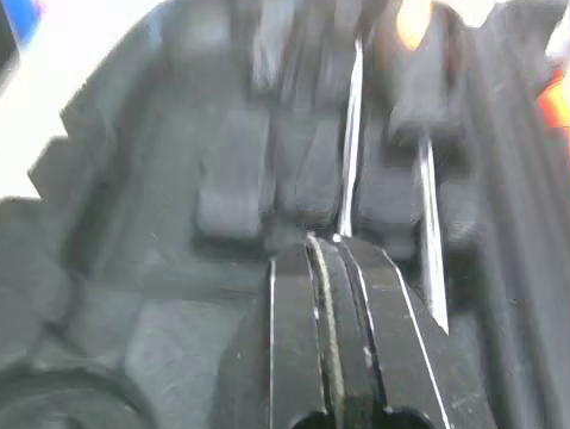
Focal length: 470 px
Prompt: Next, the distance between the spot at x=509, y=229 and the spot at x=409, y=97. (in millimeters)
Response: 62 mm

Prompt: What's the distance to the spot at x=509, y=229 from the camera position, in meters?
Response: 0.133 m

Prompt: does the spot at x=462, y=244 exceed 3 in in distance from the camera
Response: yep

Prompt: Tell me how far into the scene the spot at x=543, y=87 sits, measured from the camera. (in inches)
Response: 6.9 in

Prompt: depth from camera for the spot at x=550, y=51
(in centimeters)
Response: 19.0 cm

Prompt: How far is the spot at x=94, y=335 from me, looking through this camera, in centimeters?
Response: 11.2 cm

